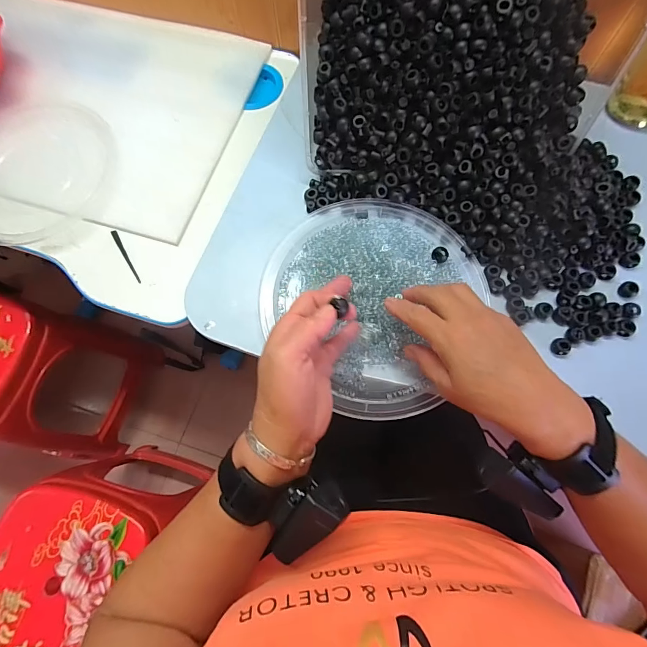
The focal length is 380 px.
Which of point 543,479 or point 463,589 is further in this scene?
point 543,479

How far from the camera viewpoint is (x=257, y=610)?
227 millimetres

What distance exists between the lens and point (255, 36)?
60.8 cm

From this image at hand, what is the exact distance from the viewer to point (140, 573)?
0.285 meters

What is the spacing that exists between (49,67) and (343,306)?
621mm

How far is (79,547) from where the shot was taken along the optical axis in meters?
0.597

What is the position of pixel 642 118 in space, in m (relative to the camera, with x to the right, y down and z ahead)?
(0.421, -0.271, 0.497)

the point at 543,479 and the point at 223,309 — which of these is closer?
the point at 543,479

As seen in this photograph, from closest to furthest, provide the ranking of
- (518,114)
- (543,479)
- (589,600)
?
(543,479)
(518,114)
(589,600)

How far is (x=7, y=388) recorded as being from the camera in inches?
27.57

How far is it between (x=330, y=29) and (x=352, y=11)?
0.087 ft

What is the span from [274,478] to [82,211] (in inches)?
18.01

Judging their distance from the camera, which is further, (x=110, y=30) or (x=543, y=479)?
(x=110, y=30)

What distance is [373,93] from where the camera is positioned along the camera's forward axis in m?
0.404

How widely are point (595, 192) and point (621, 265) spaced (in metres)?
0.086

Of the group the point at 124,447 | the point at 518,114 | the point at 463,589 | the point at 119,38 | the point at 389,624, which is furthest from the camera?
the point at 124,447

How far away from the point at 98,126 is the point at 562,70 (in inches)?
23.17

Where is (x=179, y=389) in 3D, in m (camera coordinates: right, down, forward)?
(-0.429, 0.196, 1.121)

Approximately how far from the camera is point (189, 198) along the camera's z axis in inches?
20.46

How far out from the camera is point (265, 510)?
0.281 metres

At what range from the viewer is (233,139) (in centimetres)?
55.7

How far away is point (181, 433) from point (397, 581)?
96.0 cm

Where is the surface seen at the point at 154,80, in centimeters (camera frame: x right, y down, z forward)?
(-25.1, -36.1, 55.8)
